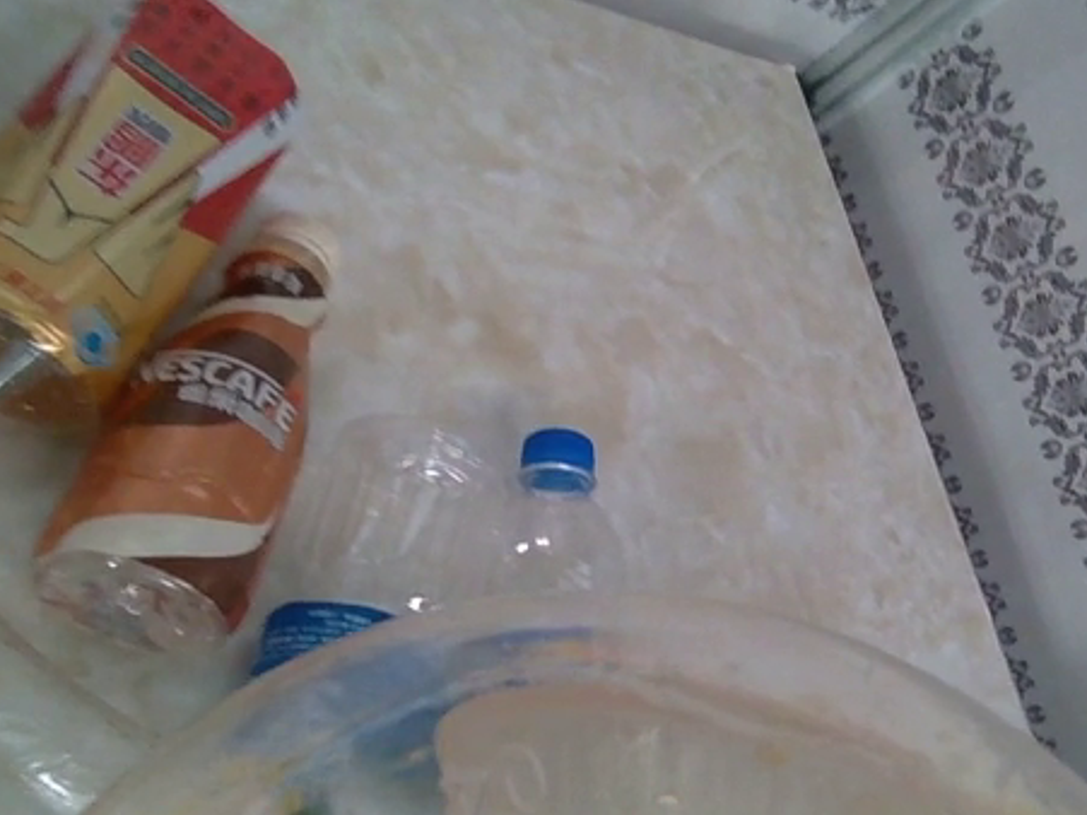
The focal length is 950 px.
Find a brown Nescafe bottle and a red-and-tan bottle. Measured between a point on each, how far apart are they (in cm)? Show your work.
Brown Nescafe bottle: pixel (201, 461), depth ≈ 26.6 cm
Red-and-tan bottle: pixel (83, 184), depth ≈ 26.4 cm
Gap in the image plane ≈ 8.5 cm
Depth gap = 26.6 - 26.4 = 0.2 cm
Distance = √(gap in the image plane² + depth gap²) = √(8.5² + 0.2²) = 8.5 cm
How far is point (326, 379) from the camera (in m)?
0.369
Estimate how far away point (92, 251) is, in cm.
26.1
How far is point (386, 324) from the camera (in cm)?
39.5
